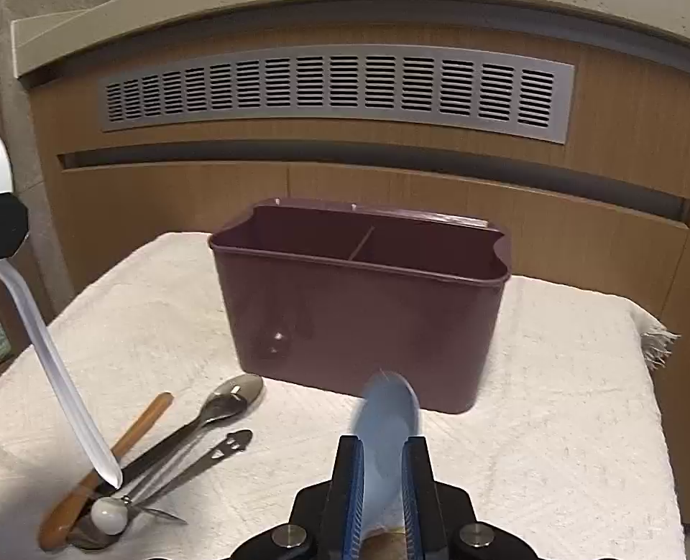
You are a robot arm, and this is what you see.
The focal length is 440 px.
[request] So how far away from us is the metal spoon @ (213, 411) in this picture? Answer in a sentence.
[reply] The estimated depth of the metal spoon @ (213, 411) from the camera is 11.0 inches.
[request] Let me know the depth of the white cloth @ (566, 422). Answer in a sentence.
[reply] The white cloth @ (566, 422) appears at a camera distance of 10.4 inches.
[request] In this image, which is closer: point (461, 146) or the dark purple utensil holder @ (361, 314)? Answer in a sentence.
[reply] Comparing point (461, 146) and the dark purple utensil holder @ (361, 314), the smaller distance from the camera belongs to the dark purple utensil holder @ (361, 314).
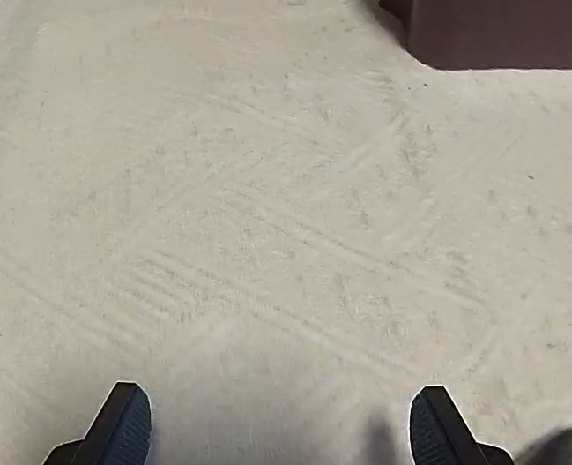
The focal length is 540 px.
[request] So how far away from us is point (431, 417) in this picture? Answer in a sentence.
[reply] The estimated depth of point (431, 417) from the camera is 4.0 inches.
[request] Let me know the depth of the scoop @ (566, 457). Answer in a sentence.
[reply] The scoop @ (566, 457) appears at a camera distance of 5.5 inches.
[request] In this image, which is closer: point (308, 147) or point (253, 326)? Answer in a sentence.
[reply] Comparing point (308, 147) and point (253, 326), the smaller distance from the camera belongs to point (253, 326).
